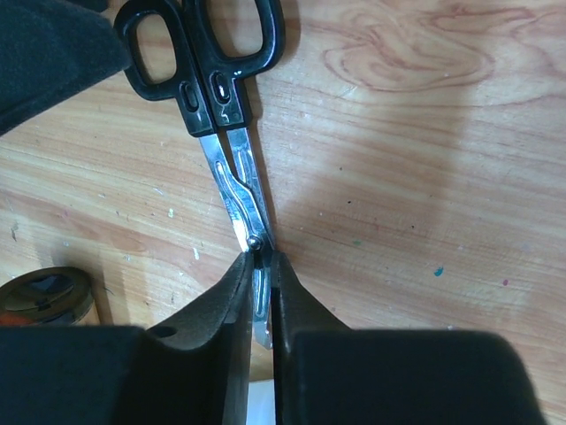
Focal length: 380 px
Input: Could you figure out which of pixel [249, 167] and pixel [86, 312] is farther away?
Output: pixel [86, 312]
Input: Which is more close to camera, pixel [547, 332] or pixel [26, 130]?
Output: pixel [547, 332]
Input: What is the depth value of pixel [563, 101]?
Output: about 0.099 m
